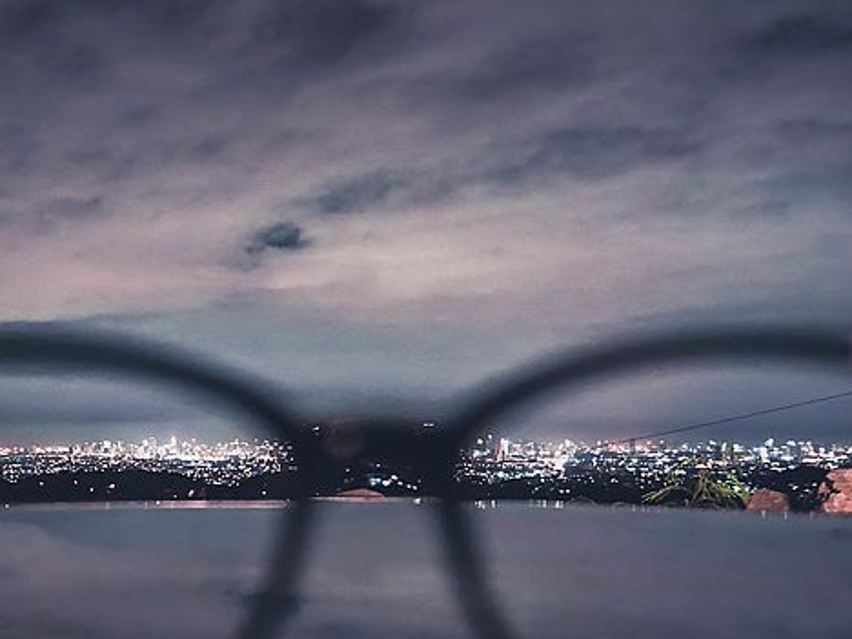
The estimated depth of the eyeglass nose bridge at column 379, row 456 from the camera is 5 inches.
